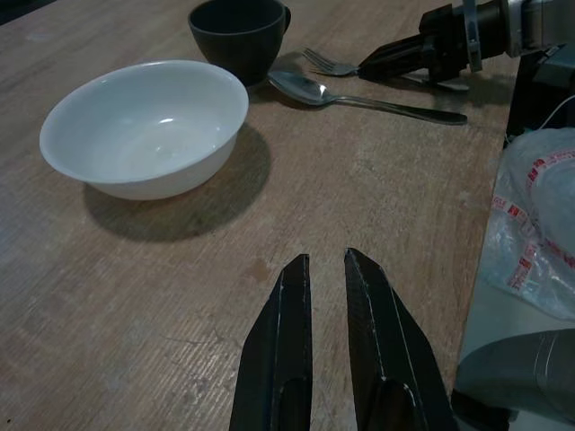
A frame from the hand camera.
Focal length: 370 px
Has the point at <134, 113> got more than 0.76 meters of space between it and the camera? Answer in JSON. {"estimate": false}
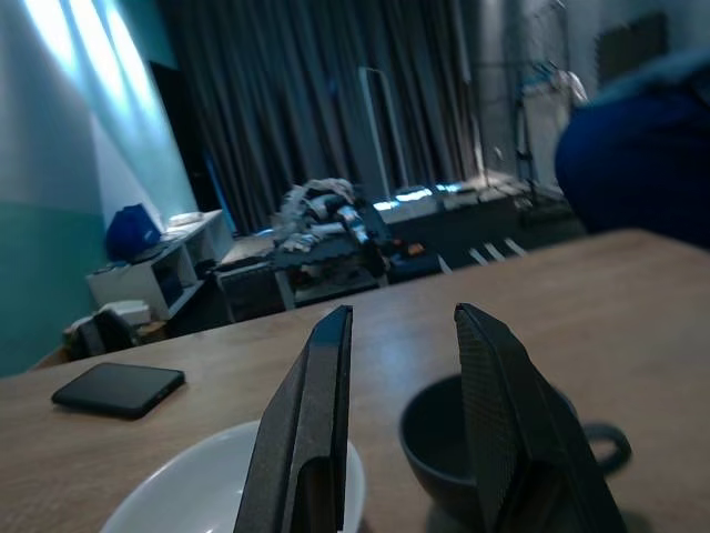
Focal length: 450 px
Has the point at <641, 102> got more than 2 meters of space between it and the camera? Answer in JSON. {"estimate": false}
